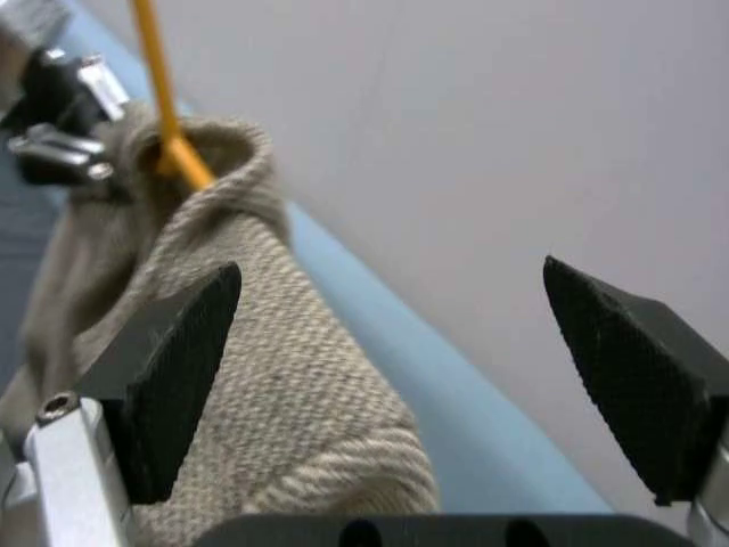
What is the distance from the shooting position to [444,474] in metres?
0.59

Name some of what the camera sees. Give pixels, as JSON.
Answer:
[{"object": "jacket", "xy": [262, 389]}]

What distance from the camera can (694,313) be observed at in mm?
500

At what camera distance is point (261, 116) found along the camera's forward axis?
0.82 m
